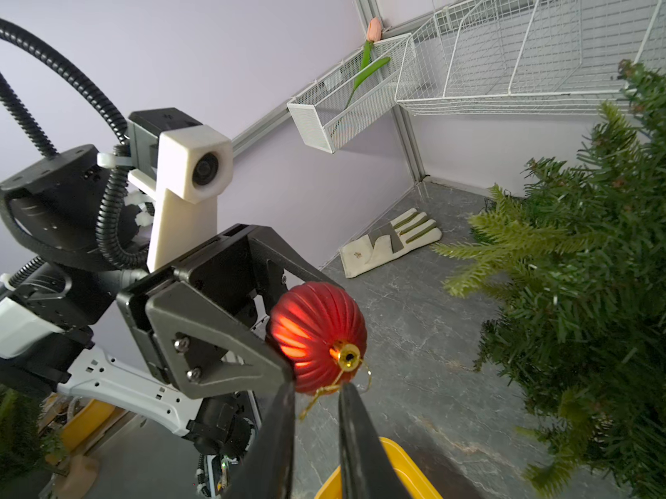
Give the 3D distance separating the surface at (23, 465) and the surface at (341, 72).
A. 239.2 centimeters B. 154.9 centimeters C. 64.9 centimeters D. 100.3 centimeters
D.
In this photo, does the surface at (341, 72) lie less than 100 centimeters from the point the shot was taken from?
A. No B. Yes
B.
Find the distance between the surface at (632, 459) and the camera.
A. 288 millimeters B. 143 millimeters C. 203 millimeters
C.
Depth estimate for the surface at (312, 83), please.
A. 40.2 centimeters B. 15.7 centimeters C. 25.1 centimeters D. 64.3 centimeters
D.
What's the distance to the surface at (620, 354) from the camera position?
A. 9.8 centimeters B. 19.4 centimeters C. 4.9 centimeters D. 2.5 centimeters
B.
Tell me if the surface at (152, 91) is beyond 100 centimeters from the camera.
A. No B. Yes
A.
